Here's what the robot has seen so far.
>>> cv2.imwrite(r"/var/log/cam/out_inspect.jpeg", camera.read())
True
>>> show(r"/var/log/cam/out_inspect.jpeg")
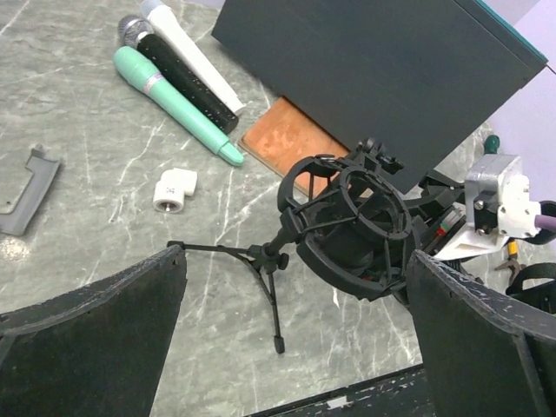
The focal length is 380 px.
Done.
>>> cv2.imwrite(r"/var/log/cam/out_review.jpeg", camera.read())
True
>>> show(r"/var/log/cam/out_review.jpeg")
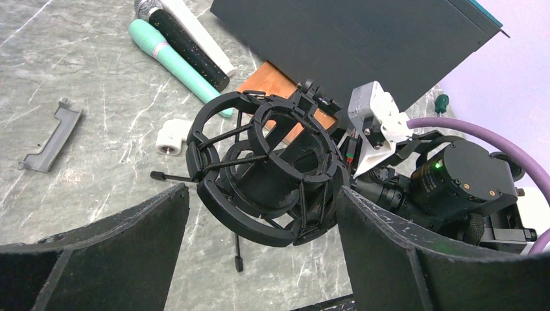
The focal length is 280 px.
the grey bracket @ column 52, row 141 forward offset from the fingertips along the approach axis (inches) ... 7.1
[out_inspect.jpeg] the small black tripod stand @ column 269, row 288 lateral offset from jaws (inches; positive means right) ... -2.1
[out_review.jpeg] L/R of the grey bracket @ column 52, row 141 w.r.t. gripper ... left
